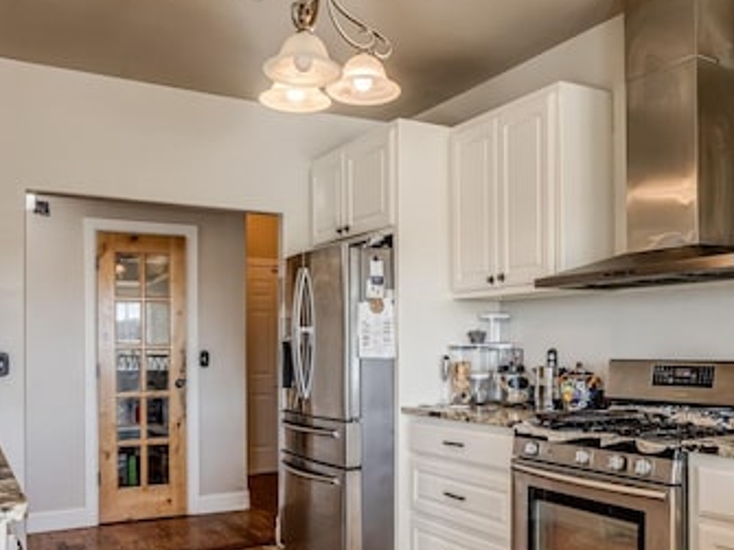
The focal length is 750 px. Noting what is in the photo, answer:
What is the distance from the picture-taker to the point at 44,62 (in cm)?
390

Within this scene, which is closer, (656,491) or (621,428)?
(656,491)

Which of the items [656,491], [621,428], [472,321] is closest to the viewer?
[656,491]

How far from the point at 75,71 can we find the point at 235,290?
2003 millimetres

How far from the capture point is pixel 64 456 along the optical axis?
477 cm

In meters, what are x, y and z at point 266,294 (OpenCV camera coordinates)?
(-0.96, 0.21, 7.18)

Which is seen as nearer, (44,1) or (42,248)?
(44,1)

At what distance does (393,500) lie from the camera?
11.9ft

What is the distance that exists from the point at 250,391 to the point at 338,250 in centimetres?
346

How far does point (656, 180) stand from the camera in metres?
2.90

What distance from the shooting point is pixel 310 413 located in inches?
152

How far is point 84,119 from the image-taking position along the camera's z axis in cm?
401

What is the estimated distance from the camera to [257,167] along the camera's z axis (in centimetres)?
443

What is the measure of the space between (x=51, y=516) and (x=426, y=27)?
3.67 m

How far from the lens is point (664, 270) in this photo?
2.65m

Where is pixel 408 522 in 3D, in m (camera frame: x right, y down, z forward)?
(0.21, 1.23, 3.59)

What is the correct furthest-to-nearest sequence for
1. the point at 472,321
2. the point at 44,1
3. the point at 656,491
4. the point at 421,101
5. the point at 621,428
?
the point at 421,101, the point at 472,321, the point at 44,1, the point at 621,428, the point at 656,491

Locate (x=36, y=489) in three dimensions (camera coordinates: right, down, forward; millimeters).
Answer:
(-2122, 1381, 4678)

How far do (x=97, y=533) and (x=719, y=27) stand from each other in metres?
4.30

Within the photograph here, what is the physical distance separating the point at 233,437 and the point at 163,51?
277cm

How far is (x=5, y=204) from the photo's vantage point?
3777mm

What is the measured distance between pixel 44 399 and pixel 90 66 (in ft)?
6.91

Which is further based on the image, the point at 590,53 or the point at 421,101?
the point at 421,101
